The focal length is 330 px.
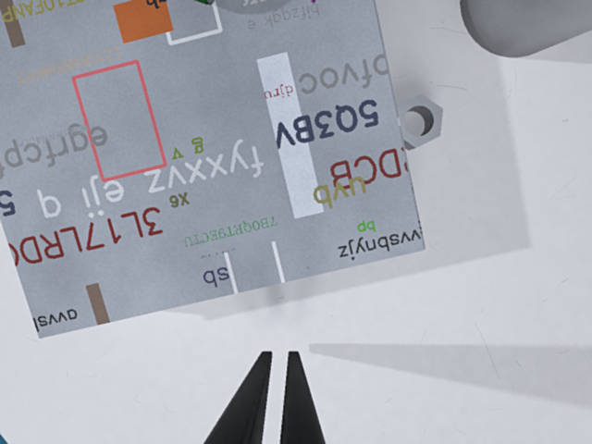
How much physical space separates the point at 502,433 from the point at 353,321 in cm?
9.3

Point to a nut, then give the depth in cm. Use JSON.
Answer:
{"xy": [428, 117], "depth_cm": 14.3}

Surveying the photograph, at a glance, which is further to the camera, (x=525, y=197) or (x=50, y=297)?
(x=525, y=197)

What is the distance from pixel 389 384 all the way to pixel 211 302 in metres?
0.095

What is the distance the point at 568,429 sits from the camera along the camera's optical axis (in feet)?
0.534

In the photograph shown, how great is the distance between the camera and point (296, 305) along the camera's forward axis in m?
0.158

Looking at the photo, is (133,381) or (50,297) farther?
(133,381)

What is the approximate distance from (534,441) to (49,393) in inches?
9.47

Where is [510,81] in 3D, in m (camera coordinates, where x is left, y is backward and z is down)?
(-0.095, -0.147, -0.062)

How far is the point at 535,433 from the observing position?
0.535 ft

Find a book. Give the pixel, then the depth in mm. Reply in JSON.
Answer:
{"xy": [193, 151], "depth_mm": 120}

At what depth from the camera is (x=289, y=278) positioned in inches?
4.90

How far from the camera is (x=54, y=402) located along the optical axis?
16.5 centimetres

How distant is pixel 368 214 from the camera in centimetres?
12.1

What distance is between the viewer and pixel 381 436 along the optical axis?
0.540 feet

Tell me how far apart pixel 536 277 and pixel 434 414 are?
8.2 centimetres

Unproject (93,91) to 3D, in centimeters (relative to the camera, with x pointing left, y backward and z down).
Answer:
(7.2, -11.8, -4.7)

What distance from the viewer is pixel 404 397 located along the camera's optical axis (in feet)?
0.533
